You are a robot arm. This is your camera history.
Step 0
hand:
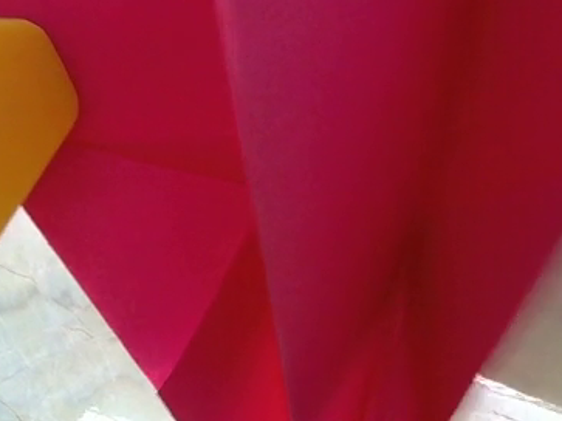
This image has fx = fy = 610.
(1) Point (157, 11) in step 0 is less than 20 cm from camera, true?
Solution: yes
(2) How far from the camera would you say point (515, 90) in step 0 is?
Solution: around 9.1 cm
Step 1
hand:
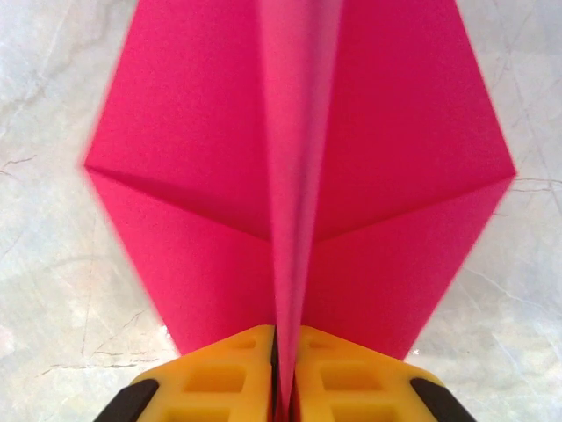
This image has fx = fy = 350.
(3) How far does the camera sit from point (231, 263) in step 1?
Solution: around 8.6 cm
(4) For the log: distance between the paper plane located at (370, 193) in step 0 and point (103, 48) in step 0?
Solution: around 4.4 cm
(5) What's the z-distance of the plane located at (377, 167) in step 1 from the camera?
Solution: around 7.8 cm
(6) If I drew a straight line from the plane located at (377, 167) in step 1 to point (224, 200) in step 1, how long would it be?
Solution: around 3.7 cm
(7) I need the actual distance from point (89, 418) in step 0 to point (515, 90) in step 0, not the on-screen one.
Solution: around 13.0 cm
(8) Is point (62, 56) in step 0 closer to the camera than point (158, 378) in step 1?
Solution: no
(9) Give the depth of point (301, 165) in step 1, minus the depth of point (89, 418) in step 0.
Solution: -7.7 cm
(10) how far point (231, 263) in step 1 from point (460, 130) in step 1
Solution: around 6.1 cm
